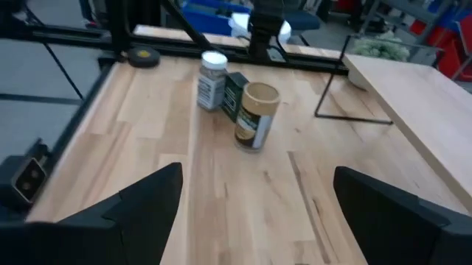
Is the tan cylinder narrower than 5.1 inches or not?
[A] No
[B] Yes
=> [B]
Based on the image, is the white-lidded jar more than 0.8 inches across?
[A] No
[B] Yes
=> [B]
